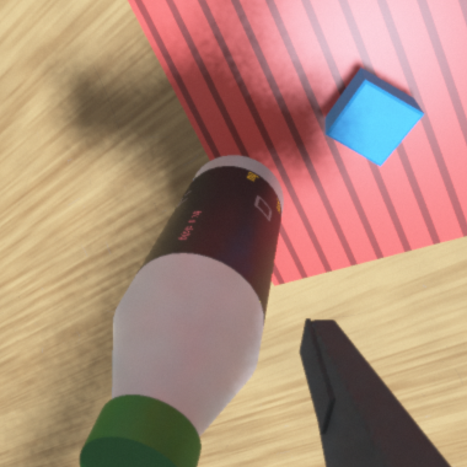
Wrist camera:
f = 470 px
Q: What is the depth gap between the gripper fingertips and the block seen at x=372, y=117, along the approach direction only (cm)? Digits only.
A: 10.1
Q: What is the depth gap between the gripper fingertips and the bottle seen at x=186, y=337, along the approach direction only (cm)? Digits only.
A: 1.4
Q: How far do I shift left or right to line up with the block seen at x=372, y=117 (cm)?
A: right 10.1
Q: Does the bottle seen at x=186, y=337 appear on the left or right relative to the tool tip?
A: right
